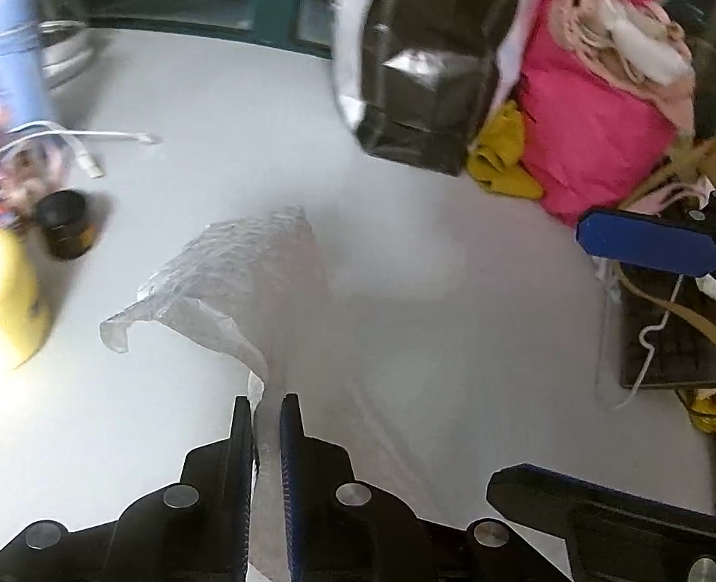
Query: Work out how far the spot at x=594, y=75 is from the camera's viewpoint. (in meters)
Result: 0.403
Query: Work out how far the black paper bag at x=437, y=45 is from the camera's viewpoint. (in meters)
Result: 0.423
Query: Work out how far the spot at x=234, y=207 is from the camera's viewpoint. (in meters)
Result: 0.399
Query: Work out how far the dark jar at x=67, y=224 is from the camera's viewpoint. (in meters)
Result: 0.293
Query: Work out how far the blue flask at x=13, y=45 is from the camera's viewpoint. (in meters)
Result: 0.281
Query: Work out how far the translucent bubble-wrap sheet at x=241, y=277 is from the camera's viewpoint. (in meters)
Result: 0.124
